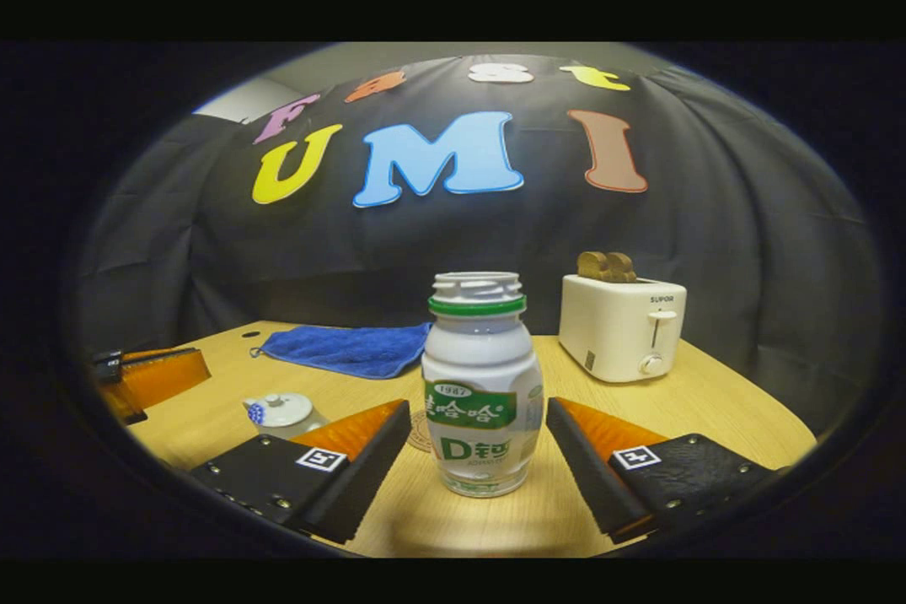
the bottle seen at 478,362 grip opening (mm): 54
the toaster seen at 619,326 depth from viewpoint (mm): 265
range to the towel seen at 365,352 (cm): 41.9
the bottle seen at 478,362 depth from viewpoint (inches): 4.5
